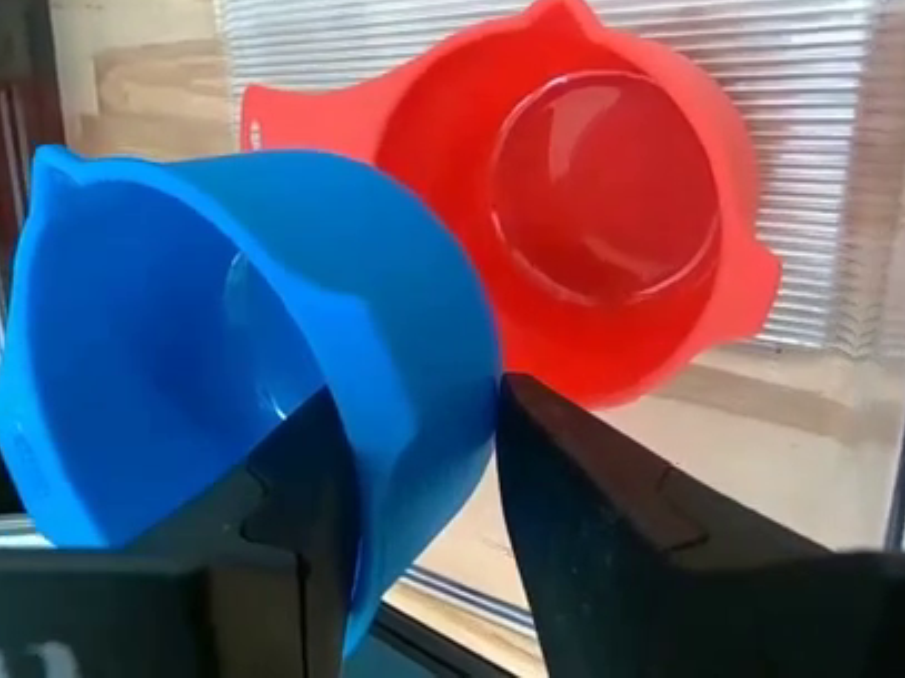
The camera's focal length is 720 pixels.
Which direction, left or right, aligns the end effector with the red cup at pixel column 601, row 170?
right
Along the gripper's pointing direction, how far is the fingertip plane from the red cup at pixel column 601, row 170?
roughly 0.098m
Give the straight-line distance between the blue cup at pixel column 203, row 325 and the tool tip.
roughly 0.050m
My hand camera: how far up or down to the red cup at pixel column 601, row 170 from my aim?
up 0.015m
